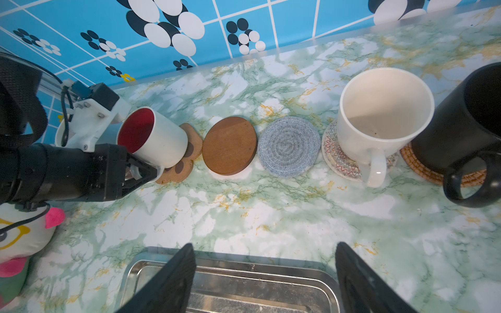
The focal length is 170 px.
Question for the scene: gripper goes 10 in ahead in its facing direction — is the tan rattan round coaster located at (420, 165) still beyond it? nope
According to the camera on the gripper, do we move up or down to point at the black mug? up
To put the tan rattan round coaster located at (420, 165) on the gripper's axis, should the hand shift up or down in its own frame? down
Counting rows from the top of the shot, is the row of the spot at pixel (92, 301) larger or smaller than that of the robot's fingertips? larger
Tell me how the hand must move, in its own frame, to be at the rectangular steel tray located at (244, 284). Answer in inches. 0.9 in left, 7.1 in down, 3.2 in forward
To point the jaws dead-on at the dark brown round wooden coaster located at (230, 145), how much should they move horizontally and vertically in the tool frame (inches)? 2.3 in left, 1.8 in down
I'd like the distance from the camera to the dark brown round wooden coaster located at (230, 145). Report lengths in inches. about 13.0 in
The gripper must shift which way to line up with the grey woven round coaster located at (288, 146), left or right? right
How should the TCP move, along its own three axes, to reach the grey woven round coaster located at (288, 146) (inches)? 1.9 in right, 1.5 in down, 8.3 in forward
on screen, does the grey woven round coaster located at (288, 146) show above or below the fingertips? above
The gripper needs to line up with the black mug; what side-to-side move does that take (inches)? 7.5 in right
